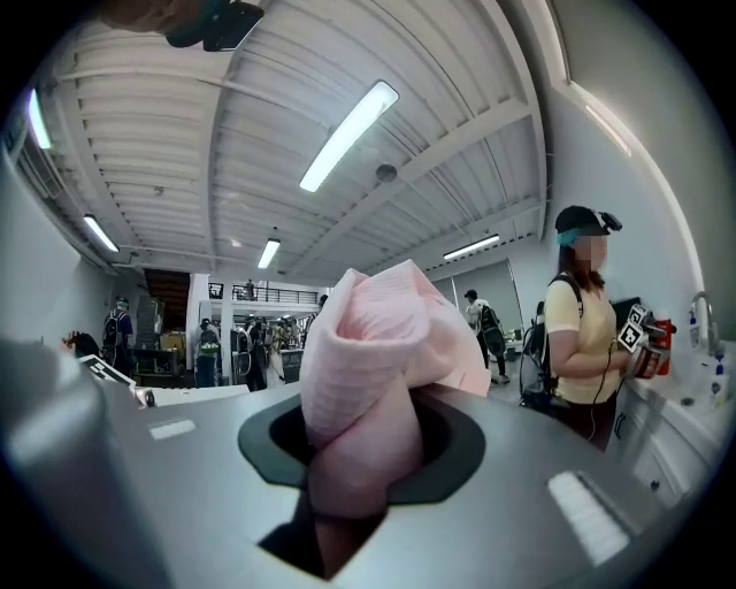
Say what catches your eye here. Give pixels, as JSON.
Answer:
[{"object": "pink cloth", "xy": [374, 356]}]

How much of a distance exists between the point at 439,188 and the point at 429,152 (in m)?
0.702

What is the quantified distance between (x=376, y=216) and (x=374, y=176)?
82.7 centimetres

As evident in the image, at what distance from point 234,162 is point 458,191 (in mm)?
2806

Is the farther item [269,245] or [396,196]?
[269,245]

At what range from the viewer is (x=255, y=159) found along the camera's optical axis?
4.393 feet

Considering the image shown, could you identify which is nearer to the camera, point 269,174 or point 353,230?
point 269,174

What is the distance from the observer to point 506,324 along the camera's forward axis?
338.7 centimetres

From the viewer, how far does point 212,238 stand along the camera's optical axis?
2.316 meters

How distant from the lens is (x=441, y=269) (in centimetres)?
439.4

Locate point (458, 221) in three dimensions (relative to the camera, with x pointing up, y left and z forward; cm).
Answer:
(130.2, -165.6, 284.2)

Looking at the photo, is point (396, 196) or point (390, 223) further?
point (390, 223)

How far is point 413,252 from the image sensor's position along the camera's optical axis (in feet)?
12.595

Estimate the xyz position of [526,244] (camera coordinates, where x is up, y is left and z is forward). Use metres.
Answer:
(1.094, -3.604, 3.064)

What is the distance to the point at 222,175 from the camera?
1382 mm

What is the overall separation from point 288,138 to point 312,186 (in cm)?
53.7

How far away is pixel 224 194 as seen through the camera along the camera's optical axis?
5.440ft

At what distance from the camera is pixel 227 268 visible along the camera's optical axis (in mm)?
3396
